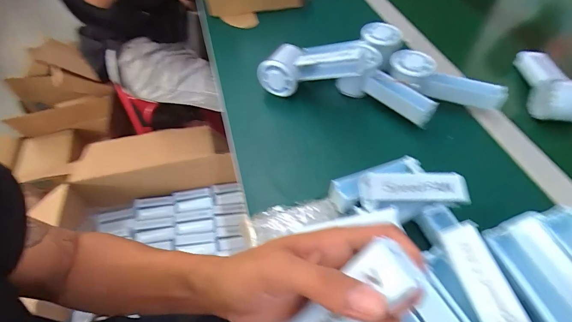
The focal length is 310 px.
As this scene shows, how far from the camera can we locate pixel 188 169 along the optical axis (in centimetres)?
79.9

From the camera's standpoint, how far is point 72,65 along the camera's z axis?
1159 mm

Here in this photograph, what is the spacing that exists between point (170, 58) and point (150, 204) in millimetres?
409

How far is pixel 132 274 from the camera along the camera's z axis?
29.3cm

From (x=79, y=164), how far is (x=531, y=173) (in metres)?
1.249

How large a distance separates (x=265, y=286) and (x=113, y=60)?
0.820 meters

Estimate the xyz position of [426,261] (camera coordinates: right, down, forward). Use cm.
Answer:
(13.2, 9.5, 28.7)

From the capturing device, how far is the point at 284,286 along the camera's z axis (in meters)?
0.182

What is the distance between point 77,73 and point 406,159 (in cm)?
128.3

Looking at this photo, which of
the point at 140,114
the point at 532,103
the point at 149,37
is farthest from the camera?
the point at 140,114

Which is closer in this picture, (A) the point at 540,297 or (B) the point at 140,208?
(A) the point at 540,297

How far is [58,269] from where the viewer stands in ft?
1.010

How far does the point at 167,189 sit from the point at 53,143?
0.736 m

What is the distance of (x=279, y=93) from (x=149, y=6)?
512 mm

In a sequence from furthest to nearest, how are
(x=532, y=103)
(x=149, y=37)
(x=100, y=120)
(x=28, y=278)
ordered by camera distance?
(x=100, y=120) → (x=149, y=37) → (x=532, y=103) → (x=28, y=278)

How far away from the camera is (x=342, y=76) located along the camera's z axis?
1.404 ft

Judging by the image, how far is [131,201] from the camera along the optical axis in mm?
876

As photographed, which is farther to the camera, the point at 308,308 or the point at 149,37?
the point at 149,37

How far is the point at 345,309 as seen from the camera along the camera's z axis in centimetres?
16.7

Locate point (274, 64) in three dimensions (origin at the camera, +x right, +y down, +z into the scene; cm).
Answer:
(-1.6, -13.6, 43.4)

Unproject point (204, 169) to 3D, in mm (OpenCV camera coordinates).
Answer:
(-218, 23, 813)

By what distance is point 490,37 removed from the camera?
1850 millimetres

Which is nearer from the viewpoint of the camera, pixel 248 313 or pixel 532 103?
pixel 248 313
